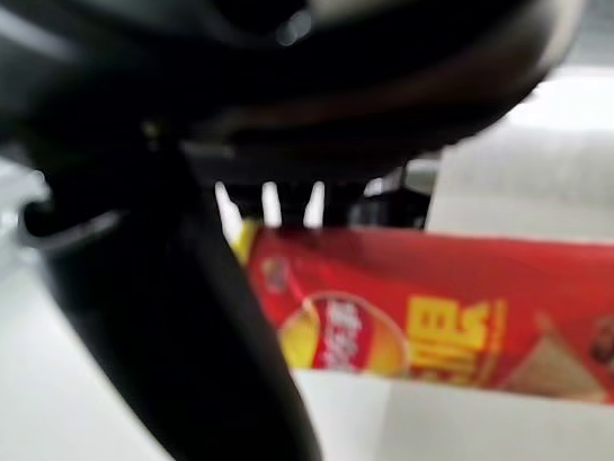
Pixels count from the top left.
Tell me the distance from the viewpoint to the spot at pixel (x=52, y=10). approximately 42 mm
Which is farther away in this picture, the spot at pixel (x=494, y=81) or the spot at pixel (x=498, y=361)? the spot at pixel (x=498, y=361)
Quick one: the spot at pixel (x=363, y=237) nearer the lens than the spot at pixel (x=17, y=244)? no
Range to the spot at pixel (x=331, y=262)? approximately 122 mm
Let me know the depth of the spot at pixel (x=416, y=236). approximately 120 mm
